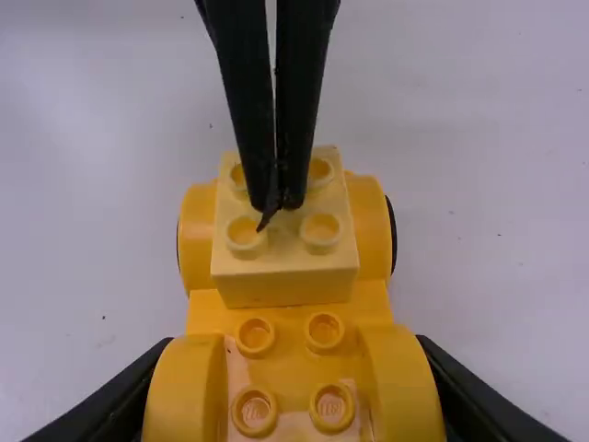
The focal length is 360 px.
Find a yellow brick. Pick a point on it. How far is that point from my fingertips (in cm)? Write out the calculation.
Where the fingertips would meet: at (298, 357), depth ≈ 9.5 cm
Yellow brick: at (316, 271), depth ≈ 7.7 cm
Ahead = object depth − fingertip depth = 7.7 − 9.5 = -1.8 cm
Right of the fingertips ≈ 0.4 cm
Down from the fingertips ≈ -2.5 cm
Straight-line distance = √(ahead² + right² + down²) = √((-1.8)² + 0.4² + (-2.5)²) = 3.1 cm
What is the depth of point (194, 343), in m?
0.078
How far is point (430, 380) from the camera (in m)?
0.068
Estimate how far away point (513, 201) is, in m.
0.136
